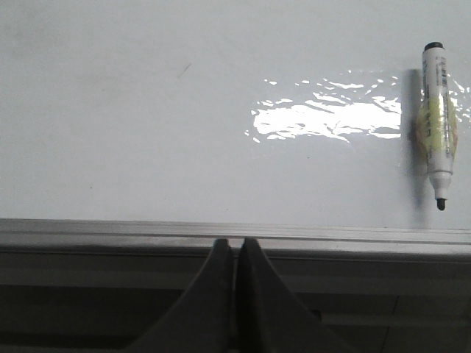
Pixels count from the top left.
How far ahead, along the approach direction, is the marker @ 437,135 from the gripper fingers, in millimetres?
~148 millimetres.

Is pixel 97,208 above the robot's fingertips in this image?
Yes.

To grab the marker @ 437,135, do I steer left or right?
Right.

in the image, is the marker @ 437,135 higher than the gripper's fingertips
Yes.

